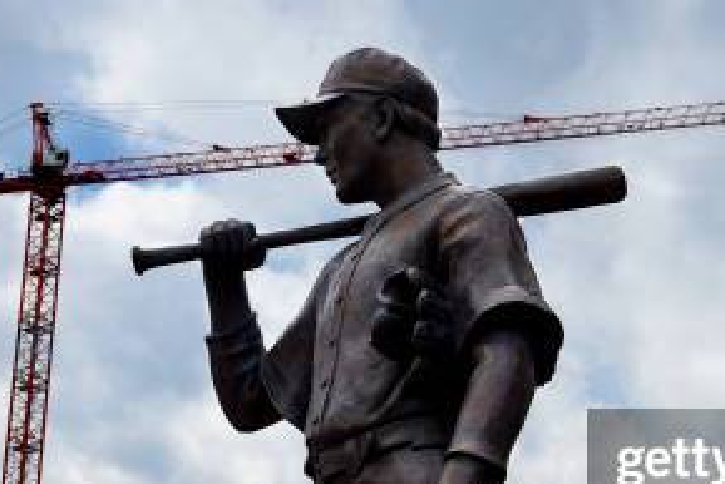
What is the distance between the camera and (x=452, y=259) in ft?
17.6

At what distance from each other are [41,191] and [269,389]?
64.3 m

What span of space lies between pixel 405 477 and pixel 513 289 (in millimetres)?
756

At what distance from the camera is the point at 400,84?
235 inches

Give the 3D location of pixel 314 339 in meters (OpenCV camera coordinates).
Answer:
(-0.19, 0.40, 5.90)

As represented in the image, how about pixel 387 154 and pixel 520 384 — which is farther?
pixel 387 154

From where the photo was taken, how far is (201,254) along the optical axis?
6276 millimetres

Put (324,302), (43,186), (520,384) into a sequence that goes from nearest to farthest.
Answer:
1. (520,384)
2. (324,302)
3. (43,186)

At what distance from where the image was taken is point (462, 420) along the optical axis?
4.75m

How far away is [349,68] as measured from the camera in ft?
19.8

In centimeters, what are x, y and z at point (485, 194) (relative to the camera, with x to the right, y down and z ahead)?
(47, -18, 556)

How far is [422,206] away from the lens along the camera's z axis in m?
5.70

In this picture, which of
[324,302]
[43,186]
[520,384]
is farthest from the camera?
[43,186]

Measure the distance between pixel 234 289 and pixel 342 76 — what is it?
1.03m

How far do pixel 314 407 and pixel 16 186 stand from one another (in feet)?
218

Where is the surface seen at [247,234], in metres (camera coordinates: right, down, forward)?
(-0.49, -0.03, 6.24)

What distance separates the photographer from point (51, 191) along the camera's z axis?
68493 millimetres

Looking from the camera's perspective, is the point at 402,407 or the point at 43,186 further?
the point at 43,186

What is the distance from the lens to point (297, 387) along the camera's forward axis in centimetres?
594

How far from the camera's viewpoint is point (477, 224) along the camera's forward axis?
17.7 feet

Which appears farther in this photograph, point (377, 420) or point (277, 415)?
point (277, 415)

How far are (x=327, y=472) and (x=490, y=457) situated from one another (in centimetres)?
78

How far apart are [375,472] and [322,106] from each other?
1684mm
